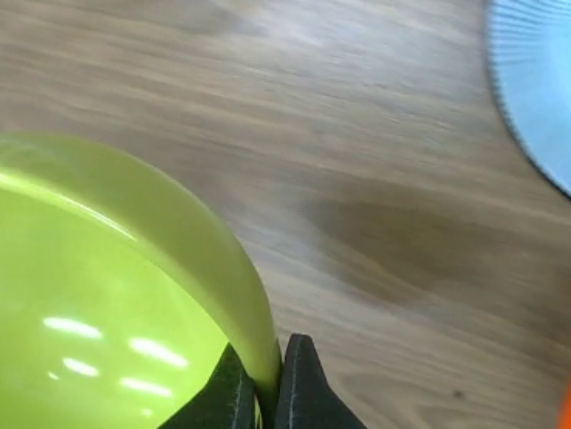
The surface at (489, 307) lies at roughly 22.7 centimetres from the camera.
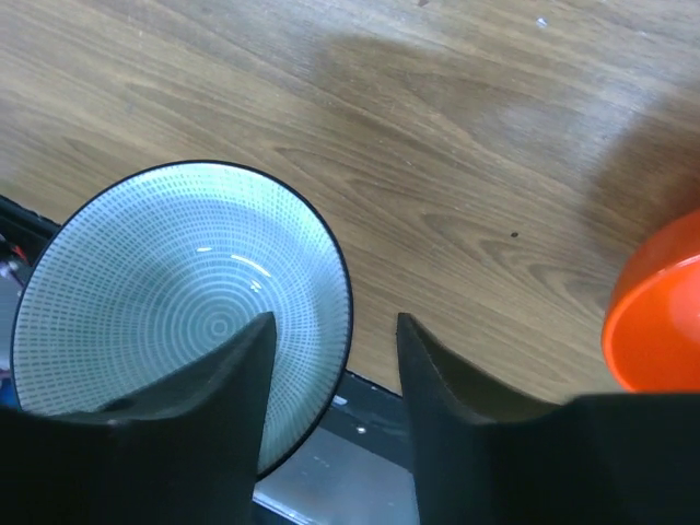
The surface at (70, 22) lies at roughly 23.5 centimetres from the camera.
